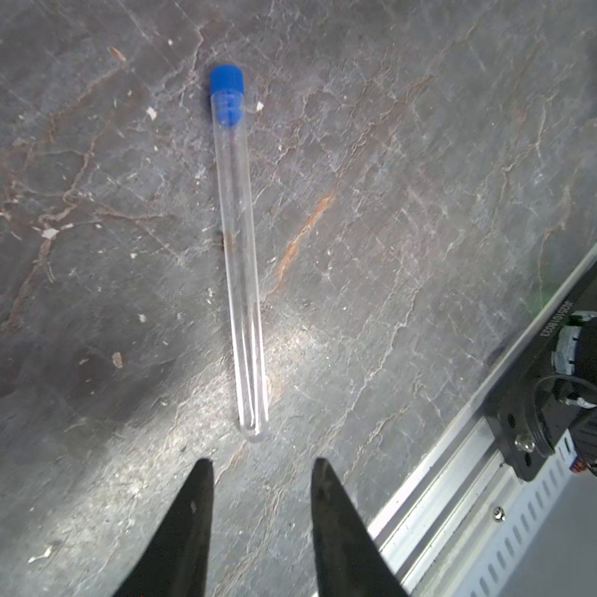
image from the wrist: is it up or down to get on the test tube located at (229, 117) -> up
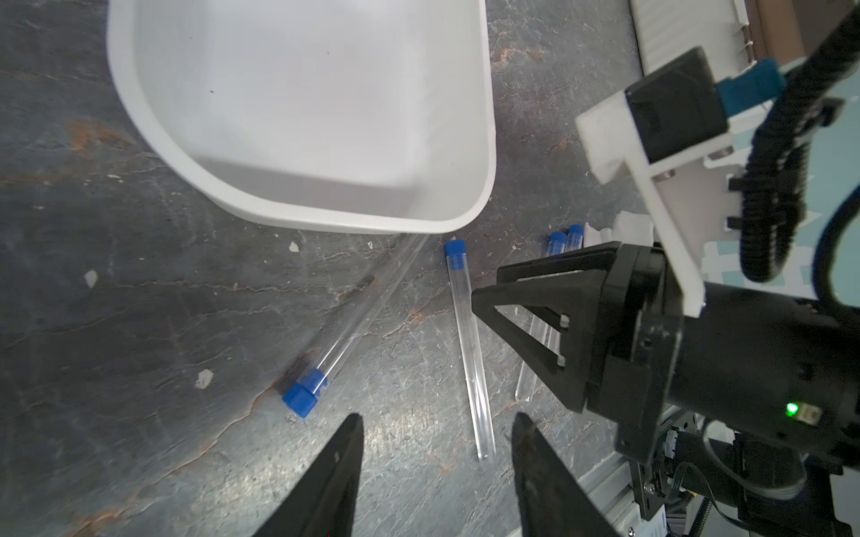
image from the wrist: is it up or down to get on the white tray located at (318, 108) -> up
